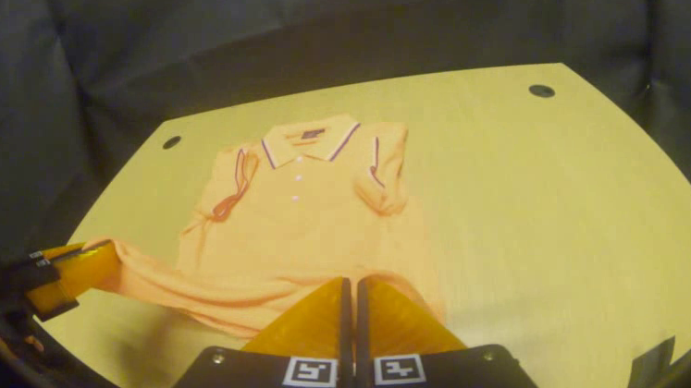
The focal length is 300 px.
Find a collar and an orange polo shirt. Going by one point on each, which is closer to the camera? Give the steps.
Collar: at (331, 131), depth ≈ 47.4 cm
Orange polo shirt: at (306, 212), depth ≈ 34.7 cm
Comparison: 34.7 < 47.4
Answer: orange polo shirt
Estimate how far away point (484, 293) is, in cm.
22.2
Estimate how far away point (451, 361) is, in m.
0.062
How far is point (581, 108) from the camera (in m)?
0.404
